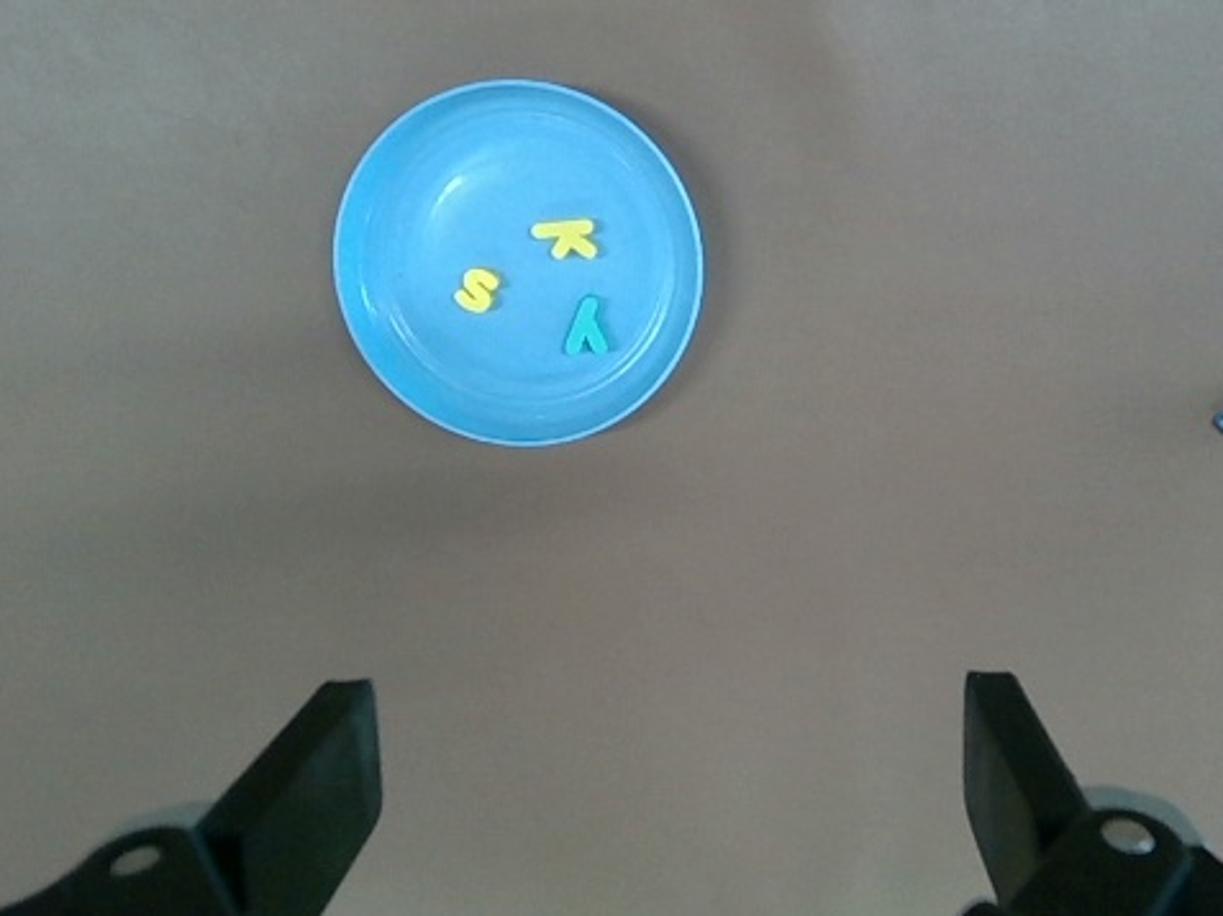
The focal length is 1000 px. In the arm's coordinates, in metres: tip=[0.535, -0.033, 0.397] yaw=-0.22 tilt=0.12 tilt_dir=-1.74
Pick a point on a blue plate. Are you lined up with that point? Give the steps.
Blue plate: pixel (516, 250)
Spot straight below the gripper: (715, 283)
Offset right in the picture: about -0.110 m
Offset up in the picture: about 0.023 m
Picture right, in the arm's axes = (cos(yaw), sin(yaw)) = (cos(-0.22), sin(-0.22)) = (0.976, -0.218)
Picture up, in the arm's axes = (-sin(yaw), cos(yaw)) = (0.218, 0.976)
Move = offset right * picture right + offset up * picture up = -0.110 * (0.976, -0.218) + 0.023 * (0.218, 0.976) = (-0.102, 0.046) m
Goal = tip + move = (0.535, -0.033) + (-0.102, 0.046) = (0.433, 0.013) m
Distance to move = sqrt((-0.102)^2 + 0.046^2) = 0.112 m
Lined up (within 0.02 m)? 0.112 >= 0.02, so no
